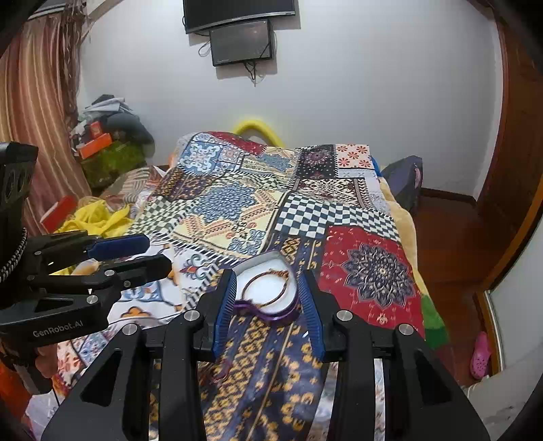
(1) Could you estimate how far pixel 215,101 is from the camera? (Unit: m) Roughly is fine.
Solution: 1.27
(2) From this vantage point, how far off is pixel 408,300? (Unit: m) Roughly is fine.
Solution: 0.22
(3) Give the 3D distance separating pixel 377,148 and pixel 281,158. (Unit: m) Roughly is fine.
Solution: 0.94
(4) Depth to pixel 281,158, please. (Unit: m) Roughly is fine.
Solution: 0.75
(5) Would pixel 425,258 be farther from the viewpoint than pixel 377,148?
Solution: no
(6) Going by depth from the camera, is pixel 250,401 the nearer one relative to pixel 211,84?
Solution: yes
